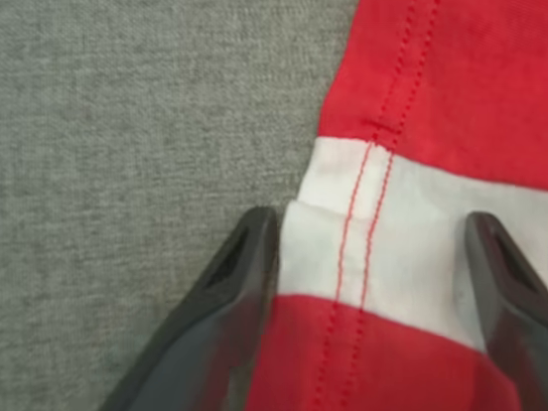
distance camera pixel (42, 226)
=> Estimated at 94 mm.
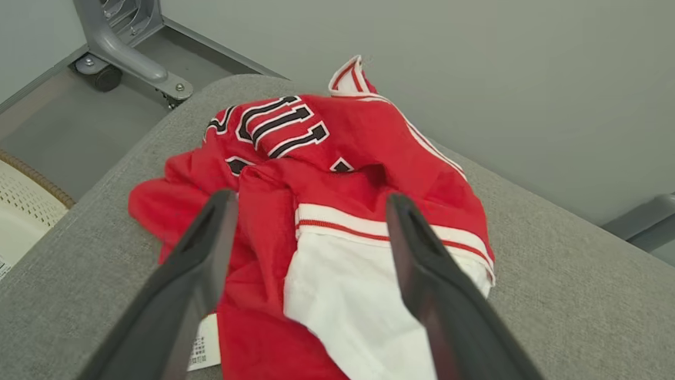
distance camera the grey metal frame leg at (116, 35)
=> Estimated at 532 mm.
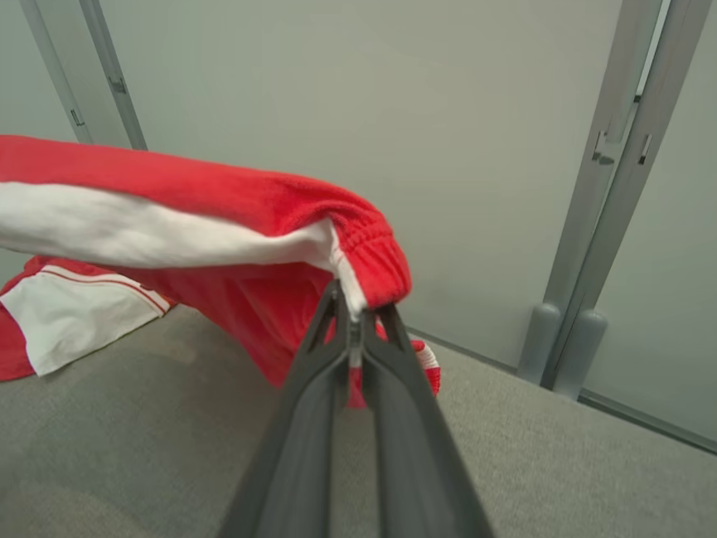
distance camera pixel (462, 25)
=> Estimated at 413 mm.
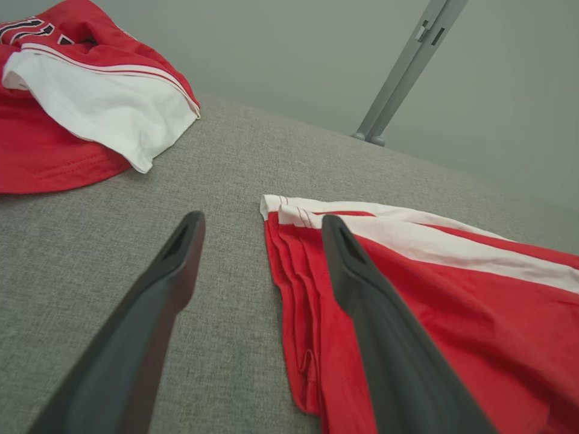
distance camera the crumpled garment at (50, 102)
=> Estimated at 161 mm.
